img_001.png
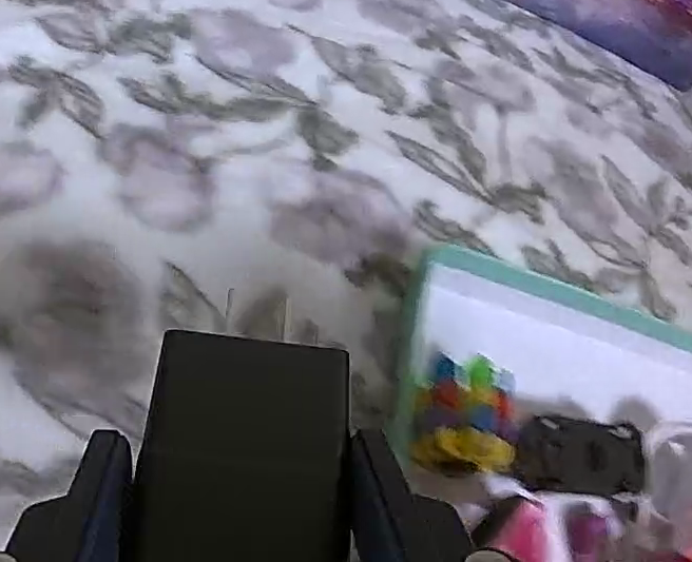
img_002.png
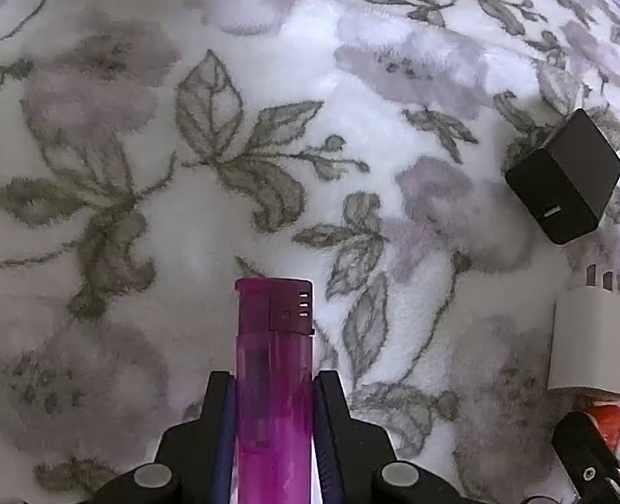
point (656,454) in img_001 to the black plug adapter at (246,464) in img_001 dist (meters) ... 0.27
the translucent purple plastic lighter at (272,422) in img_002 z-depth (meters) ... 0.11
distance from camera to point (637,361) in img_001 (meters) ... 0.32
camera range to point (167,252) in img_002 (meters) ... 0.16
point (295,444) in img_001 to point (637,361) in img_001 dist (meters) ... 0.27
